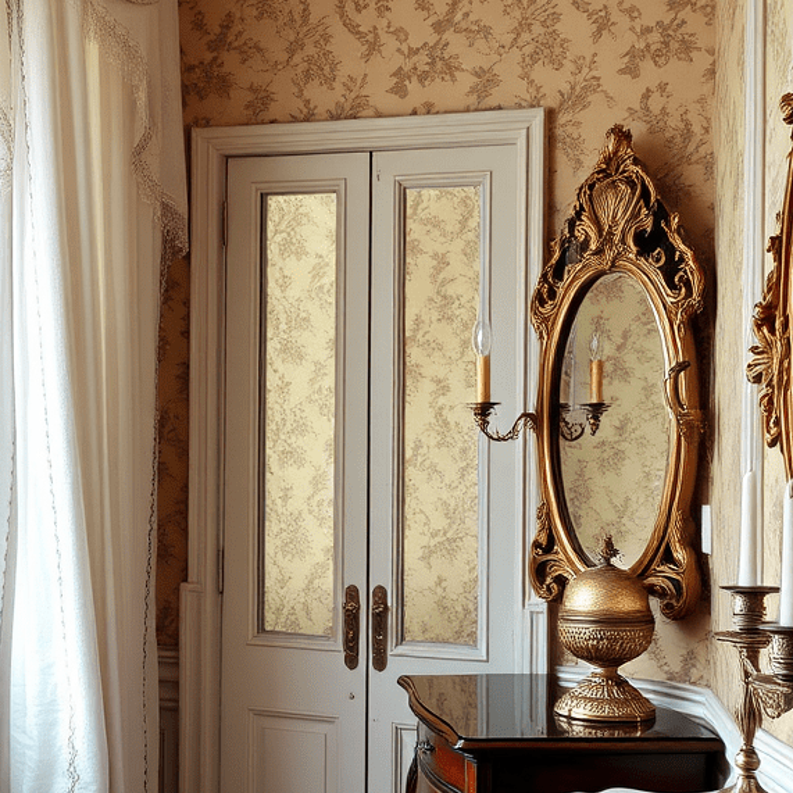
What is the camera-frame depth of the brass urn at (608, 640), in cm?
267.4
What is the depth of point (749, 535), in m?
1.936
